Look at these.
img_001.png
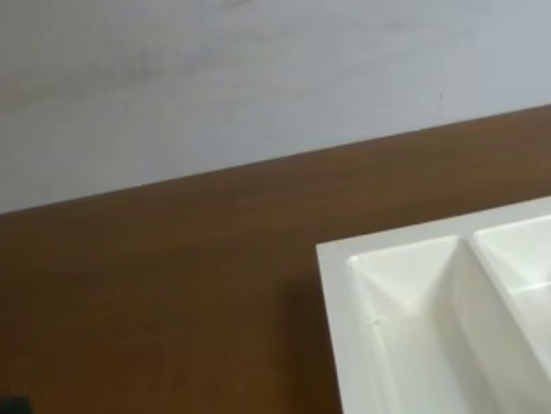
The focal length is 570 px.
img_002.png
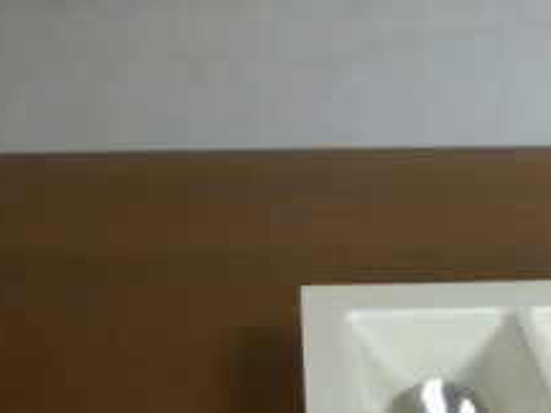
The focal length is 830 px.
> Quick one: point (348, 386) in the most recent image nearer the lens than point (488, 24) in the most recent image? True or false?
True
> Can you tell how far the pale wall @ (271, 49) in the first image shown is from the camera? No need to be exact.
Roughly 571 mm
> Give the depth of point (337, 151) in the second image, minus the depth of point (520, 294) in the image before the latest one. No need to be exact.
273 mm
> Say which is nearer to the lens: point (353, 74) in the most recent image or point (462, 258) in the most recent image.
Point (462, 258) in the most recent image
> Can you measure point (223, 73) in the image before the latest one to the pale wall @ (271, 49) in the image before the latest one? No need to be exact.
Roughly 56 mm
